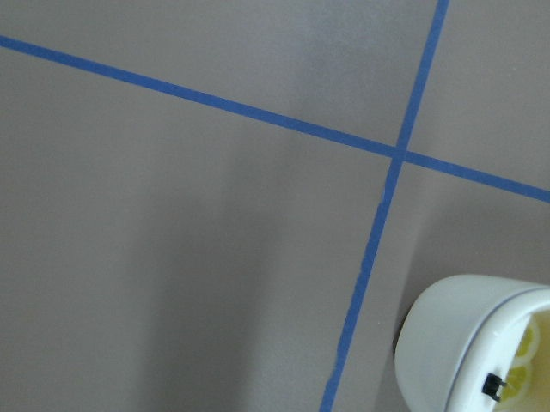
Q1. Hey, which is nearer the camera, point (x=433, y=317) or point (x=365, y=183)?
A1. Point (x=433, y=317)

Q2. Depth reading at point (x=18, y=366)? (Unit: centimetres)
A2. Roughly 34.9 centimetres

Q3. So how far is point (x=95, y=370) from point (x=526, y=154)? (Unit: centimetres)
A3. Roughly 42.6 centimetres

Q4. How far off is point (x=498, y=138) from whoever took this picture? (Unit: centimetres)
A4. Roughly 35.3 centimetres

